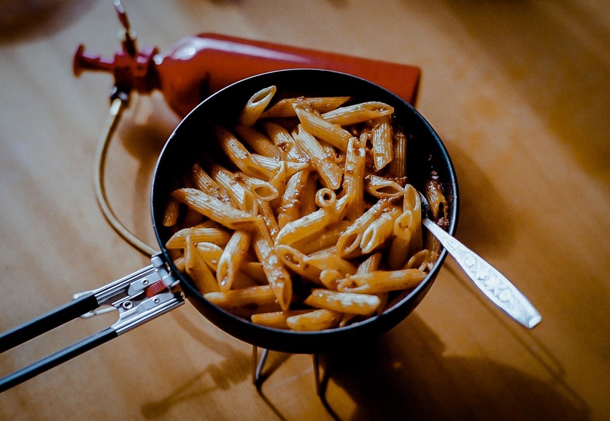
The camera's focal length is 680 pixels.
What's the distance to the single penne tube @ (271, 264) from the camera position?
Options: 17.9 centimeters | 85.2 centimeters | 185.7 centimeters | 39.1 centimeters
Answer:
39.1 centimeters
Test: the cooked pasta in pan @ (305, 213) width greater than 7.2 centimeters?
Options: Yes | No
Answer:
Yes
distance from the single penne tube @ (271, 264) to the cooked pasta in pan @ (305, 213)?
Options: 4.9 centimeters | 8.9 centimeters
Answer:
4.9 centimeters
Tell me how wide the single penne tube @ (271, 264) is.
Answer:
1.0 centimeters
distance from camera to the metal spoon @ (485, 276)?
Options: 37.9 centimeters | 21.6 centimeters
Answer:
37.9 centimeters
